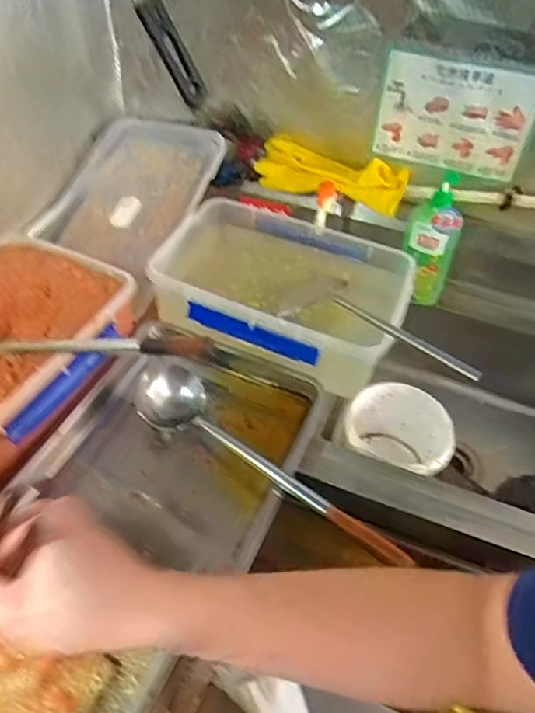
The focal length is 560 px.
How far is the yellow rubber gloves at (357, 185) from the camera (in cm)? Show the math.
Edge pixels: (256, 161), (403, 196)
Real size ≈ 29.0 cm
Apparent size = √((403 - 256)² + (196 - 161)²) = 151 px
Distance = focal length × real size / apparent size = 560 × 29.0 / 151 = 107.5 cm
